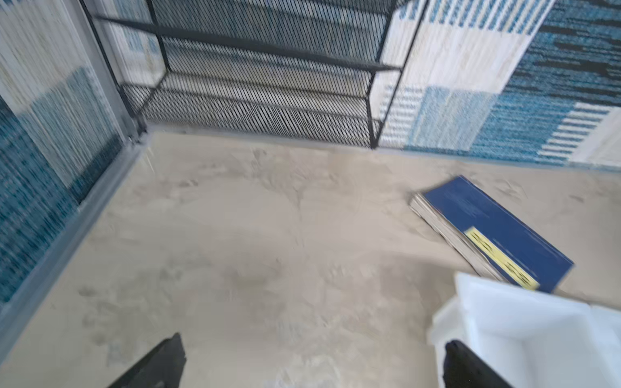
| depth of the spot at pixel column 471, row 288 | 24.0 centimetres. |
| the spot at pixel column 346, row 199 z-depth | 40.3 centimetres. |
| the spot at pixel column 613, row 237 depth value | 40.2 centimetres. |
| distance camera to the spot at pixel column 518, row 13 | 37.7 centimetres. |
| farther target (the spot at pixel column 79, row 267, the spot at pixel column 228, row 162) | The spot at pixel column 228, row 162. |
| the spot at pixel column 301, row 187 depth estimate | 41.3 centimetres. |
